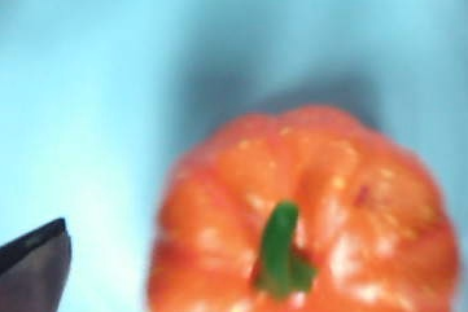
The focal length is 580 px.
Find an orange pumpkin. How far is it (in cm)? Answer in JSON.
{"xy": [328, 303], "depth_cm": 13.1}
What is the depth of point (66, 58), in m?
0.181
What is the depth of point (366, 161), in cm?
13.1
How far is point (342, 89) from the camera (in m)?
0.181
